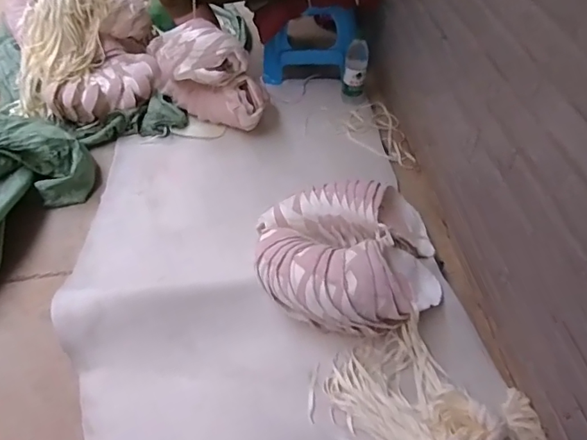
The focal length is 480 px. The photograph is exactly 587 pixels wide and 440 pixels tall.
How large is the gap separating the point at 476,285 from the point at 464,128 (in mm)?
333

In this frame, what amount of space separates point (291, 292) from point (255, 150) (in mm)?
593

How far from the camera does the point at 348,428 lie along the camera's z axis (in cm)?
87.6

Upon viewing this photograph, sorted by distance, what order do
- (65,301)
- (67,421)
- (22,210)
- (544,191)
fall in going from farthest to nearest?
(22,210) → (65,301) → (67,421) → (544,191)

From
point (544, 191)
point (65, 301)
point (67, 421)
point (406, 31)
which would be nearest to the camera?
point (544, 191)

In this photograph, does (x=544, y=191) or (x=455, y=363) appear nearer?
(x=544, y=191)

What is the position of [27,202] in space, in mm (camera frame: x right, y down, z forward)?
(-692, -46, 1232)

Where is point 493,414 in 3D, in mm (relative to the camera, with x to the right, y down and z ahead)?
(349, 339, 863)

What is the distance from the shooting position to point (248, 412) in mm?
914

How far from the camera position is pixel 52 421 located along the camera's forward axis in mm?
863

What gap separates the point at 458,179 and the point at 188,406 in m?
0.729

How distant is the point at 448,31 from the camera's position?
3.513ft

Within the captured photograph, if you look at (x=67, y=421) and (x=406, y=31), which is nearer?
(x=67, y=421)

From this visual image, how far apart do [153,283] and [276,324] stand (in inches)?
11.21

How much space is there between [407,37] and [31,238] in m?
1.130

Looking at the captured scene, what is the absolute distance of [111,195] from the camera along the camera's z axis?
1.298 m

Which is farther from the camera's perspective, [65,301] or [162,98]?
[162,98]

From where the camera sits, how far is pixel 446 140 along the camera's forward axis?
3.682ft

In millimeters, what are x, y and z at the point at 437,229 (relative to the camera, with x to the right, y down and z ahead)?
(353, 24, 1205)

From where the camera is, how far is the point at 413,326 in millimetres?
934

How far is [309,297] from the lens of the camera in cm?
89.8

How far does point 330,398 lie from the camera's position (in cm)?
91.3

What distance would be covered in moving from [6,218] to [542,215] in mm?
1174
